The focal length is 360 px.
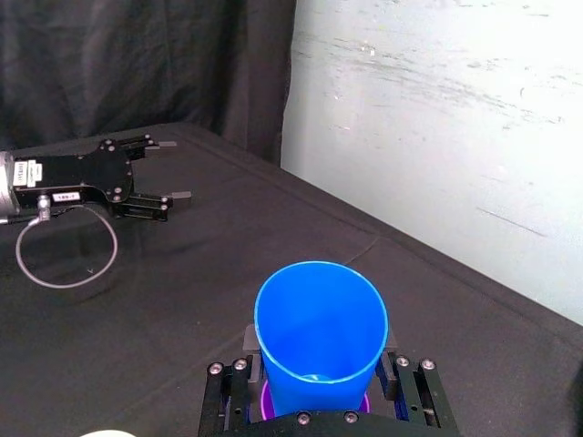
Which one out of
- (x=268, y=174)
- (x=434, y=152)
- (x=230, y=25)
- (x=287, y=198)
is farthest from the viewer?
(x=230, y=25)

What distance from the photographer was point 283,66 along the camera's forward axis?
782 millimetres

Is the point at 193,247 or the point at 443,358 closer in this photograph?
the point at 443,358

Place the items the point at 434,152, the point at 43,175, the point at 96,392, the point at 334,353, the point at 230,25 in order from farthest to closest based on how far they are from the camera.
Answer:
the point at 230,25 → the point at 434,152 → the point at 43,175 → the point at 96,392 → the point at 334,353

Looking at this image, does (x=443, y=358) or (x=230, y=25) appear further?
(x=230, y=25)

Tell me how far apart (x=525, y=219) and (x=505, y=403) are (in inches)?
16.73

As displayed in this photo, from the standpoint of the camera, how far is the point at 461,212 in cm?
71.0

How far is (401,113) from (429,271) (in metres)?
0.414

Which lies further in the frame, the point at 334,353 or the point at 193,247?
the point at 193,247

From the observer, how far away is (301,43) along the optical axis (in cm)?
87.2

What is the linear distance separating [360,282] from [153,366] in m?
0.231

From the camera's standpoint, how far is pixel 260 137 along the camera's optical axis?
88.4cm

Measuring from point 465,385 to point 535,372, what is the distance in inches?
2.94

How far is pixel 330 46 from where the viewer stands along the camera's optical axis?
81.2 centimetres

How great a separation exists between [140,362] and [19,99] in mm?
589

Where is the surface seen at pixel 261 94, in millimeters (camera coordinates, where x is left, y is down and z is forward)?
(78, -305, 839)

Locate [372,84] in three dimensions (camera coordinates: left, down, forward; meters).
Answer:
(-0.165, -0.300, 0.766)

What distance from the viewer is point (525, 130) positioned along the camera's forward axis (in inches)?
22.88

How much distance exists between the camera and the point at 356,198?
0.906m

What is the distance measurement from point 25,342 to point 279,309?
0.933ft

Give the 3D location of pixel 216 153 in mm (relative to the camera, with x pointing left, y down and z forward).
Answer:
(153, -137, 694)

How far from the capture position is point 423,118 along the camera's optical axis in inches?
27.81

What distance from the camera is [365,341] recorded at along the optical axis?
172 millimetres
